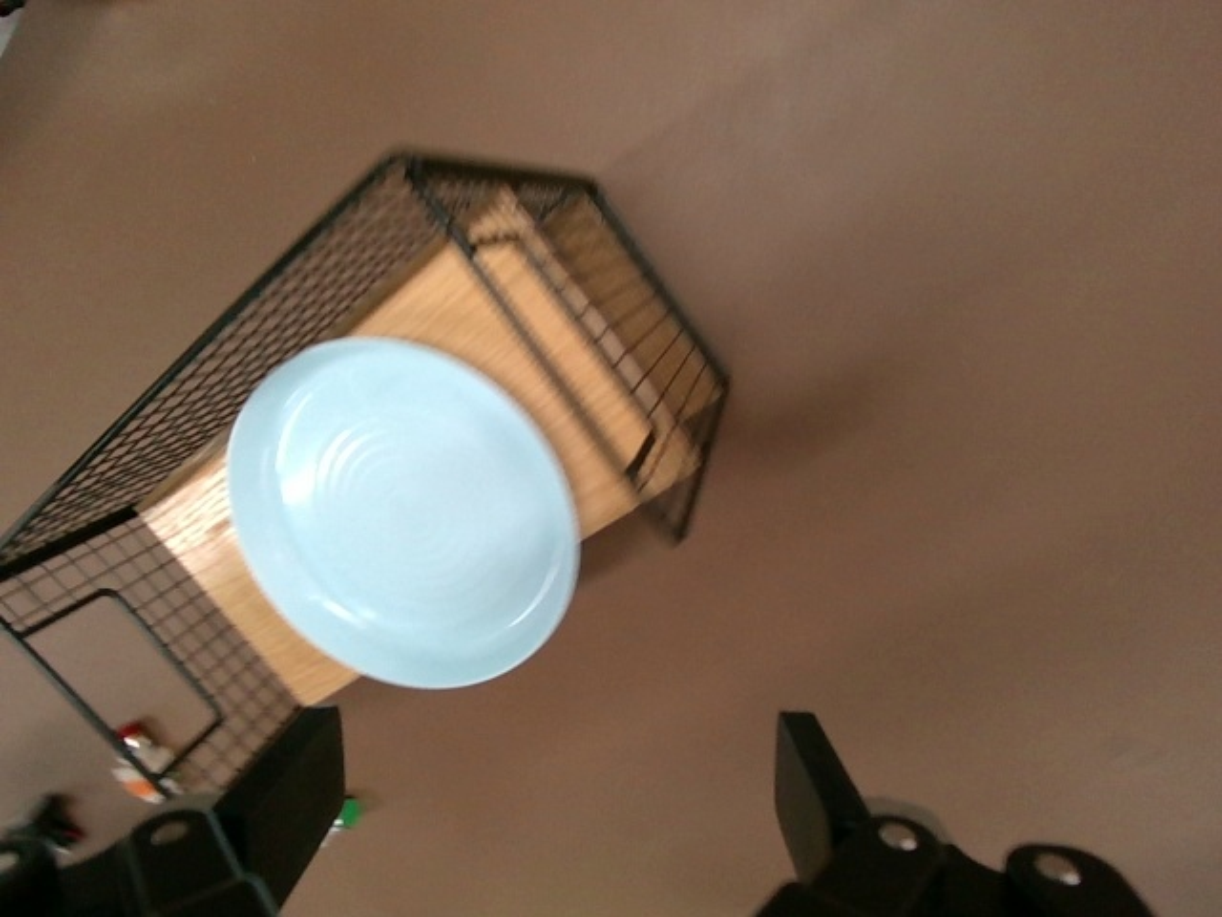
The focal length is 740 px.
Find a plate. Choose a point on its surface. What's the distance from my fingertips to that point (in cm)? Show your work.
Where the fingertips would meet: pixel (567, 730), depth ~ 16.4 cm
Plate: pixel (405, 516), depth ~ 35.5 cm
Forward = object depth - fingertip depth = 35.5 - 16.4 = 19.1 cm
Right of the fingertips ~ -9.0 cm
Down from the fingertips ~ -3.3 cm
Total distance = sqrt(forward**2 + right**2 + down**2) = sqrt(19.1**2 + (-9.0)**2 + (-3.3)**2) = 21.4 cm
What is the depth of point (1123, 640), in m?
0.484
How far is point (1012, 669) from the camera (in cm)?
50.8
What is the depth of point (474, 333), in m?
0.335
